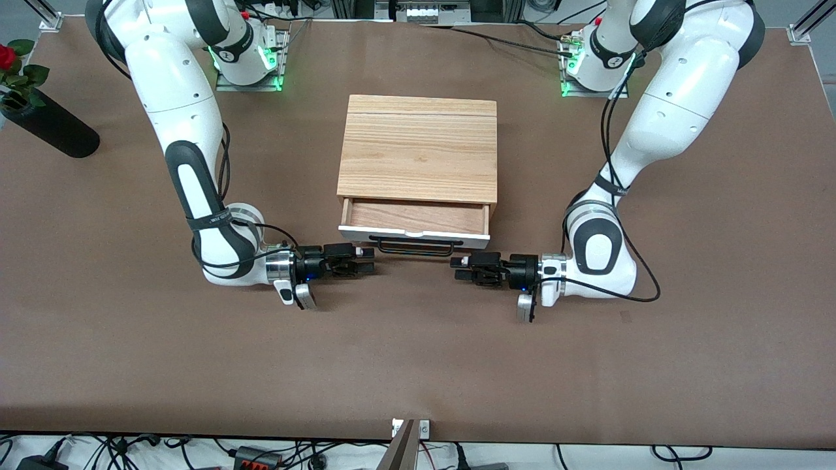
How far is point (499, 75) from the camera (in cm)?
128.1
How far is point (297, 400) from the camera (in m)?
0.988
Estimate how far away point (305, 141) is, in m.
1.213
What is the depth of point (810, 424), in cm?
97.0
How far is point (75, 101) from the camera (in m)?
1.256
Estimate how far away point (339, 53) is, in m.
1.305
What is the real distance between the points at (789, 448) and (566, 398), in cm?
50.1
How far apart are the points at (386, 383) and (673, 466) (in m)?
0.665
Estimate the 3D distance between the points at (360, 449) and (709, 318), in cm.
89.5
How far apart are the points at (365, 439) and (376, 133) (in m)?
0.694
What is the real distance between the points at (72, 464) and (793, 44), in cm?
226.7
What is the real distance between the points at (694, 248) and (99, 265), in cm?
153.3
